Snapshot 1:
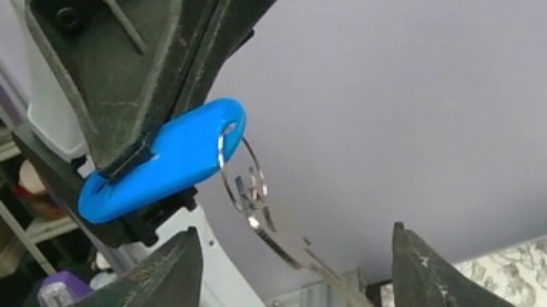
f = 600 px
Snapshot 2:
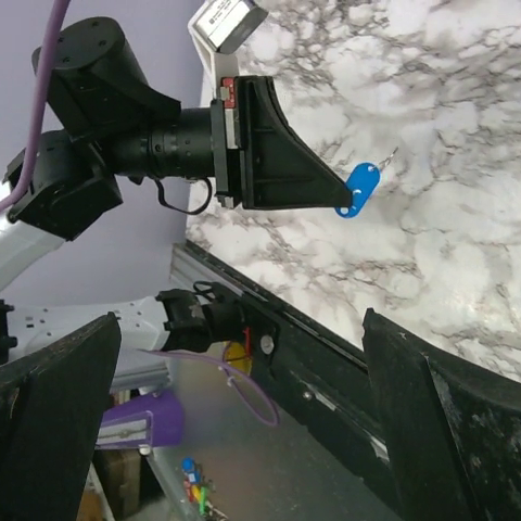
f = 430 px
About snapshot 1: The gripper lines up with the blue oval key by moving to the left.
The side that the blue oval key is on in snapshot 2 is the right.
